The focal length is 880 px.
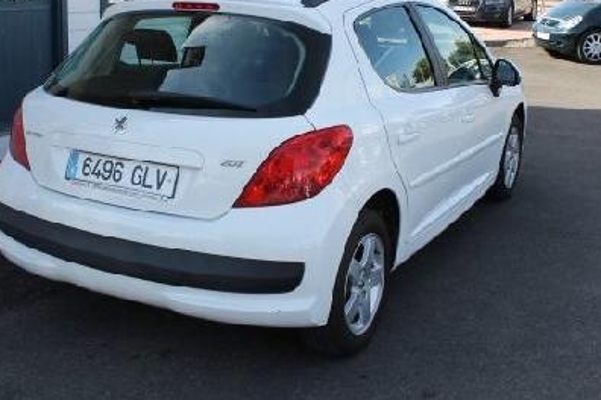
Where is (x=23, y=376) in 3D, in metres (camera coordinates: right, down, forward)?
(-1.18, 0.75, 3.75)

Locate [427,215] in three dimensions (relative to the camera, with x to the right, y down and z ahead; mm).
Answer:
(665, 82, 4682)

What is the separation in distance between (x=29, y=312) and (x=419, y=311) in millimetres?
1979

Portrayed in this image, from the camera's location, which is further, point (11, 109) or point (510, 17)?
point (510, 17)

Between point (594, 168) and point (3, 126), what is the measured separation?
16.7 feet

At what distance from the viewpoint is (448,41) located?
17.1ft

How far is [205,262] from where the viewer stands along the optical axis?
3464 mm

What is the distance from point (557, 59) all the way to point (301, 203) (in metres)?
13.9

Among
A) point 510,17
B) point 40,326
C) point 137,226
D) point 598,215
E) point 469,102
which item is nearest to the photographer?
point 137,226

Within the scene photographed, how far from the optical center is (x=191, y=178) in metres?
3.50

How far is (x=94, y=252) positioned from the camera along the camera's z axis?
3626 mm

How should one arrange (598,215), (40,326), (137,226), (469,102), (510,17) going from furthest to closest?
1. (510,17)
2. (598,215)
3. (469,102)
4. (40,326)
5. (137,226)

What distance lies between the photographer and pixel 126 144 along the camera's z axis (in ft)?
11.8

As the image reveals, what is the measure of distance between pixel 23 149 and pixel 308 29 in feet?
4.62

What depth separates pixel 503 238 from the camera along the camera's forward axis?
5856mm

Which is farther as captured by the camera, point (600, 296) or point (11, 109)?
point (11, 109)

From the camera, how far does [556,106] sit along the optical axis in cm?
1125

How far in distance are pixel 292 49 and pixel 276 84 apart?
217 mm

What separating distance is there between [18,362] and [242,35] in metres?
1.75

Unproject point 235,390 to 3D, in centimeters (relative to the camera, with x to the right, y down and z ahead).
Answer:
(-27, 80, 372)

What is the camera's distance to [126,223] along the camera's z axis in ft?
11.7

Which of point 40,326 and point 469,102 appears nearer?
point 40,326

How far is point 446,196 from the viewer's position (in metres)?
4.97
